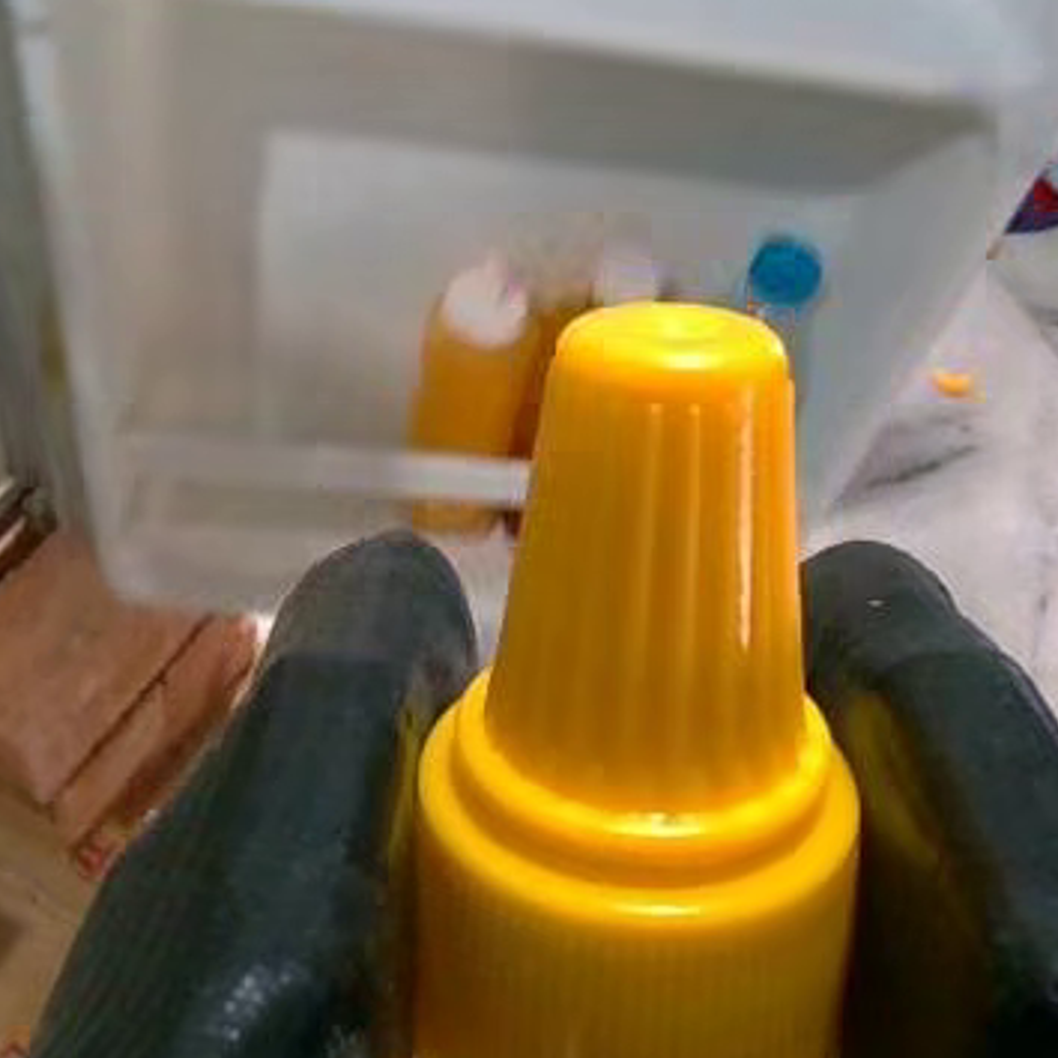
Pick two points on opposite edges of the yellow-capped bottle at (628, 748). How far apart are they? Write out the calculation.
Real size: about 2.5 cm
Endpoints: (431, 737), (843, 761)
Size in the image = sqrt((843 - 431)^2 + (761 - 737)^2) = 413 px
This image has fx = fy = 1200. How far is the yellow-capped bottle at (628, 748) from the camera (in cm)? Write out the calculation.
Distance = focal length * real size / size in the image = 1200 * 2.5 / 413 = 7.3 cm
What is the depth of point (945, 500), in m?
1.13
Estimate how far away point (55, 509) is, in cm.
68.6
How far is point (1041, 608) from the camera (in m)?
1.08
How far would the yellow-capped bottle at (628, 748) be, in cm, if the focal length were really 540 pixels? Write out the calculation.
Distance = focal length * real size / size in the image = 540 * 2.5 / 413 = 3.3 cm
